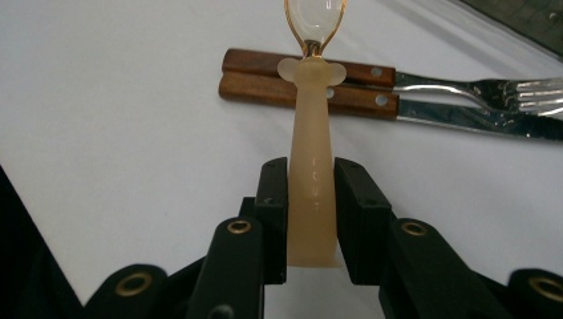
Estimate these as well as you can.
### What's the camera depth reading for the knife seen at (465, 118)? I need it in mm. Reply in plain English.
The knife seen at (465, 118) sits about 145 mm away.

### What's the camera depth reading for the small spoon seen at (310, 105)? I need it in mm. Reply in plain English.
The small spoon seen at (310, 105) sits about 89 mm away.

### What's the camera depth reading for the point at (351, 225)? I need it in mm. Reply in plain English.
The point at (351, 225) sits about 74 mm away.

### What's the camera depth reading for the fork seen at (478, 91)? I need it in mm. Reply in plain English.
The fork seen at (478, 91) sits about 153 mm away.

